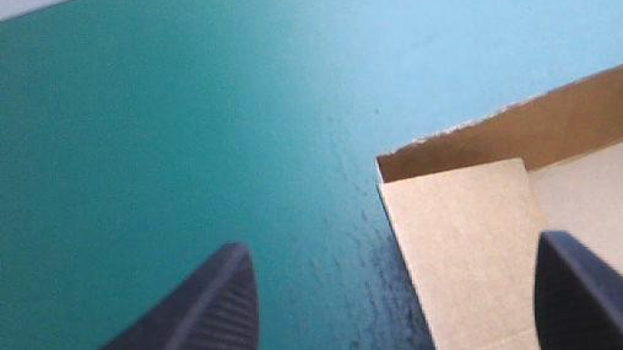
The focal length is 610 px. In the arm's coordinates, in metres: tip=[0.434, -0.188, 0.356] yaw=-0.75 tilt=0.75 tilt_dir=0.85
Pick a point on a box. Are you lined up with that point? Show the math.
Box: pixel (617, 159)
Going straight down, the gripper lands at: (410, 343)
Gap right in the image ≈ 0.148 m
Gap up in the image ≈ 0.116 m
Image right, in the arm's axes = (cos(yaw), sin(yaw)) = (cos(-0.75), sin(-0.75)) = (0.732, -0.682)
Image up, in the arm's axes = (-sin(yaw), cos(yaw)) = (0.682, 0.732)
Move = gap right * image right + gap up * image up = 0.148 * (0.732, -0.682) + 0.116 * (0.682, 0.732) = (0.187, -0.016) m
Goal = tip + move = (0.434, -0.188) + (0.187, -0.016) = (0.621, -0.204) m
Length of the move = sqrt(0.187^2 + (-0.016)^2) = 0.188 m
Lined up (within 0.02 m)? 0.188 >= 0.02, so no
